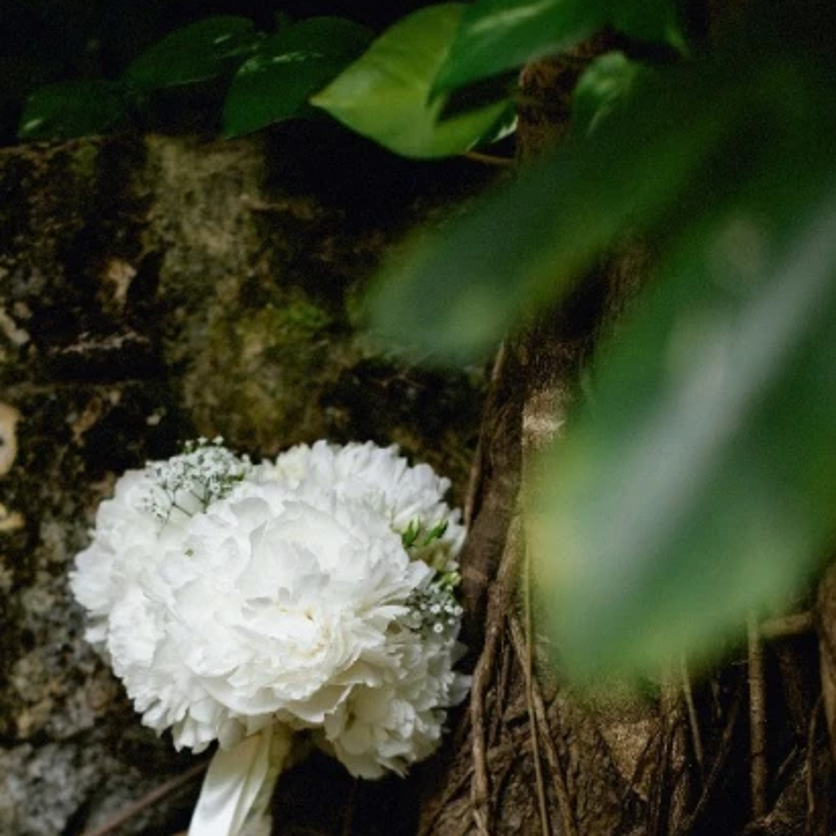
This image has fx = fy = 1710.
Of the white bouquet at (x=243, y=680) and the spot at (x=706, y=425), the lower depth value goes to the spot at (x=706, y=425).
Of the green leaf at (x=547, y=223) and the baby's breath sprig at (x=192, y=478), the lower depth value goes to the green leaf.
The distance between the lens and the spot at (x=296, y=160) is 1.006 m.
The distance from the camera to the spot at (x=172, y=198) comes out to 1.011 m.
The vector from the baby's breath sprig at (x=192, y=478) to the white bouquet at (x=243, y=680) has a length of 0.135 m.
Along the camera's viewing axis, the spot at (x=70, y=298) is 1.013 m out.
